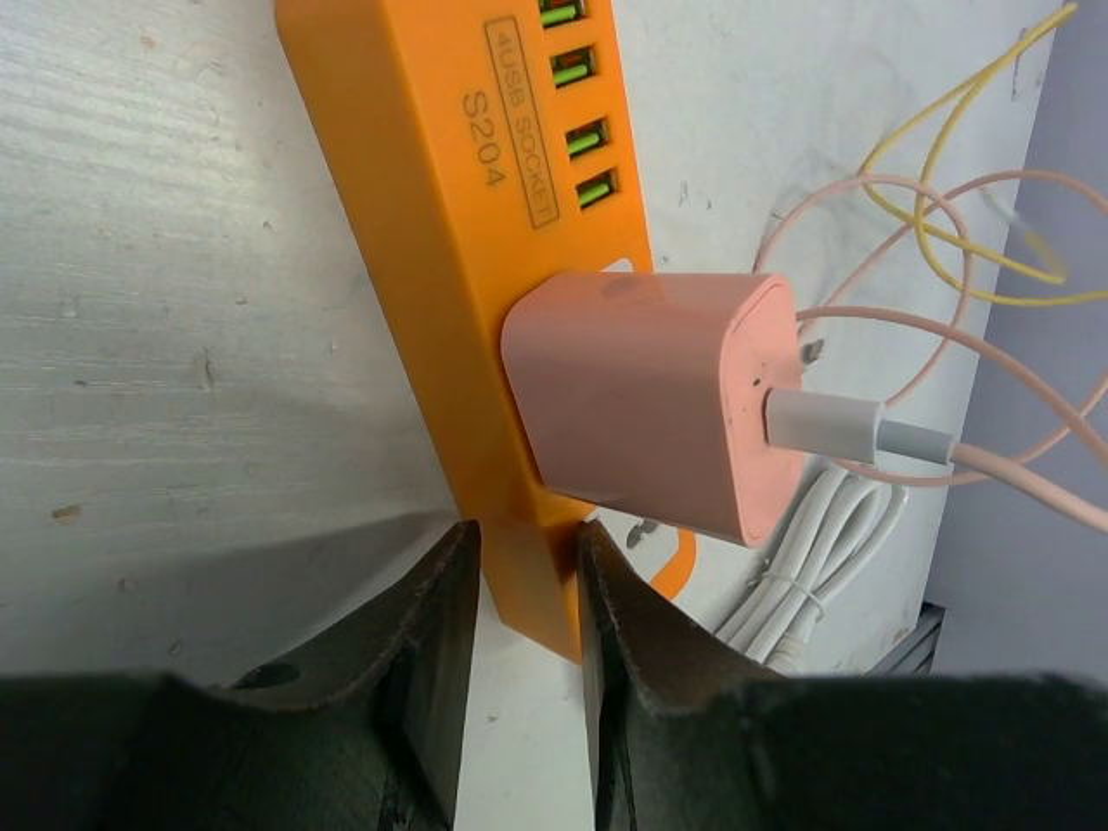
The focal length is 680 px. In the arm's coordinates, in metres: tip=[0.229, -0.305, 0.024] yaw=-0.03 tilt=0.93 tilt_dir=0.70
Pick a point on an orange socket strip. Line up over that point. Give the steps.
Orange socket strip: at (471, 120)
Going straight down, the gripper lands at: (527, 532)
Gap right in the picture ≈ -0.020 m
Gap up in the picture ≈ 0.081 m
Picture right, in the arm's axes = (cos(yaw), sin(yaw)) = (cos(-0.03), sin(-0.03)) = (1.000, -0.030)
Picture up, in the arm's axes = (-sin(yaw), cos(yaw)) = (0.030, 1.000)
Move = gap right * picture right + gap up * picture up = -0.020 * (1.000, -0.030) + 0.081 * (0.030, 1.000) = (-0.018, 0.082) m
New position = tip + move = (0.229, -0.305) + (-0.018, 0.082) = (0.211, -0.223) m
Distance to move = sqrt((-0.018)^2 + 0.082^2) = 0.084 m
Lined up already (within 0.02 m)? 0.084 >= 0.02, so no
